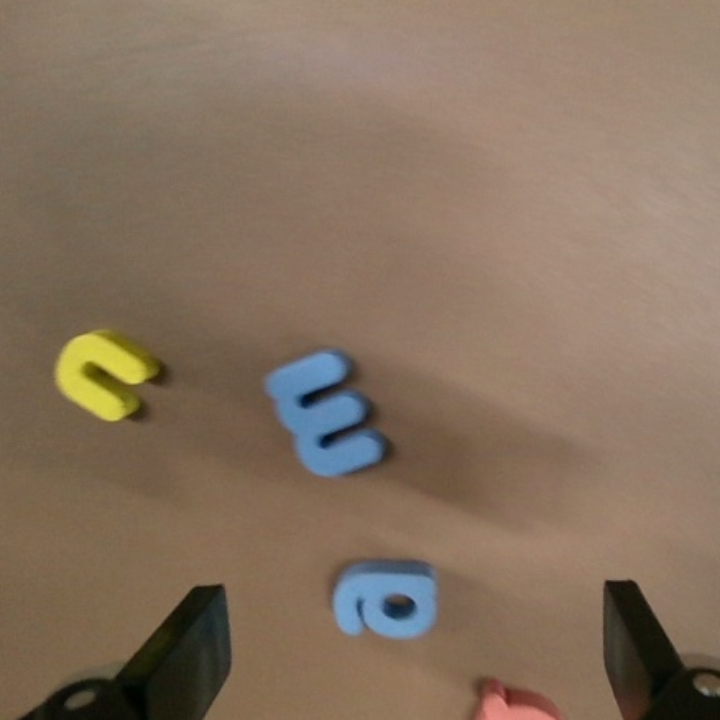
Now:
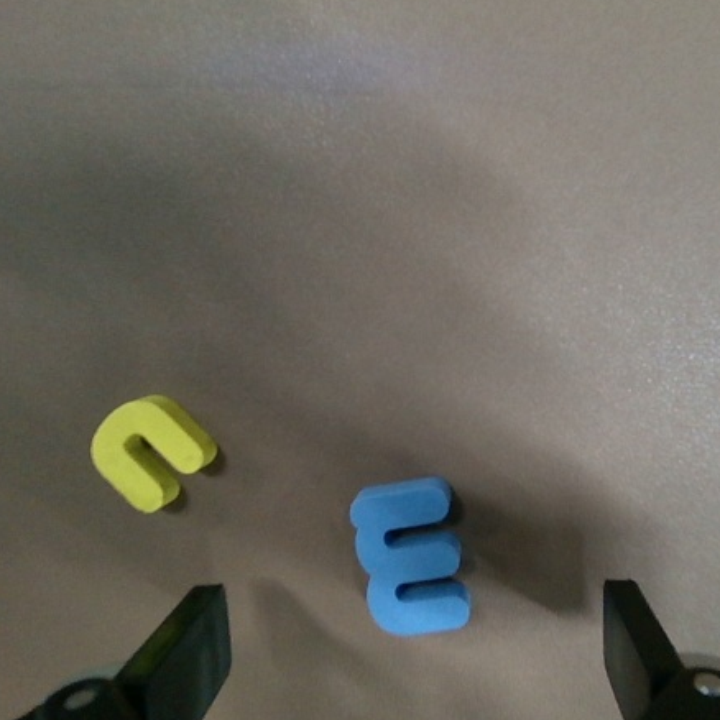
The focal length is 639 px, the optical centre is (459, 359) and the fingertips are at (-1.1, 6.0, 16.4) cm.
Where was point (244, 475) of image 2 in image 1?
[186, 381]
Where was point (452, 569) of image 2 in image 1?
[360, 418]
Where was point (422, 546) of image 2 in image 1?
[331, 403]
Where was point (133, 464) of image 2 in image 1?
[94, 385]
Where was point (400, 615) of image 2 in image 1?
[325, 460]
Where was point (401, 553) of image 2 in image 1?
[315, 411]
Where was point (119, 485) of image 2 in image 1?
[84, 403]
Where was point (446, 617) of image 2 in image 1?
[362, 454]
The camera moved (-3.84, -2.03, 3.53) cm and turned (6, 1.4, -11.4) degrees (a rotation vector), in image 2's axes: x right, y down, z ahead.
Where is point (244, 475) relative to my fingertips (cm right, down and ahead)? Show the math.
Same point in image 1: (186, 381)
Lens distortion: small
With the camera's turn undone = (186, 381) rotated by (-6, -1.4, 11.4) degrees = (160, 392)
Shift in x = 160 - 244 = -84 px
Pixels from centre = 160 - 459 = -299 px
Depth = (focal length * move right - pixels from centre * move ahead) / shift = (639 * (-3.84) - (-299) * 3.53) / (-84) = (-2453.76 - (-1055.47)) / (-84) = -1398.29 / (-84) = 16.6 cm
Right of the camera = (x - centre x) * depth / focal length = (244 - 459) * 16.6 / 639 = -5.6 cm
Down from the camera = (y - centre y) * depth / focal length = (475 - 359) * 16.6 / 639 = 3.0 cm
Offset = (right, down, depth) - fingertips = (-5.6, 3.0, 16.6) - (-1.1, 6.0, 16.4) = (-4.5, -3.0, 0.2) cm
Would closing now pinch that exact spot? no
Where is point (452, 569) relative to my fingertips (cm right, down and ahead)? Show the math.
Same point in image 1: (360, 418)
Lens distortion: small
With the camera's turn undone = (360, 418) rotated by (-6, -1.4, 11.4) degrees = (326, 464)
Shift in x = 326 - 452 = -126 px
Pixels from centre = 326 - 459 = -133 px
Depth = (focal length * move right - pixels from centre * move ahead) / shift = (639 * (-3.84) - (-133) * 3.53) / (-126) = (-2453.76 - (-469.49)) / (-126) = -1984.27 / (-126) = 15.7 cm
Right of the camera = (x - centre x) * depth / focal length = (452 - 459) * 15.7 / 639 = -0.2 cm
Down from the camera = (y - centre y) * depth / focal length = (569 - 359) * 15.7 / 639 = 5.2 cm
Offset = (right, down, depth) - fingertips = (-0.2, 5.2, 15.7) - (-1.1, 6.0, 16.4) = (0.9, -0.8, -0.7) cm
Would closing now pinch that exact spot? yes
